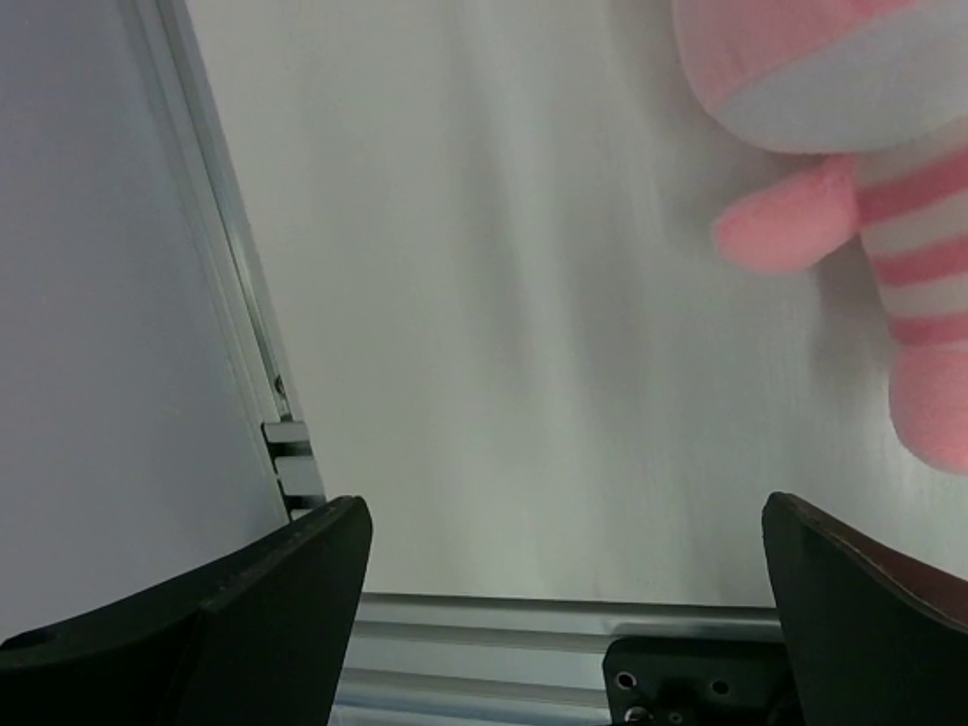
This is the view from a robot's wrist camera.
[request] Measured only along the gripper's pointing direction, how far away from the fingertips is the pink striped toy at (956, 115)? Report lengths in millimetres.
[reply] Approx. 66 millimetres.
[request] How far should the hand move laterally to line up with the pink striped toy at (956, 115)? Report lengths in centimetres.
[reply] Just about 8.5 centimetres right.
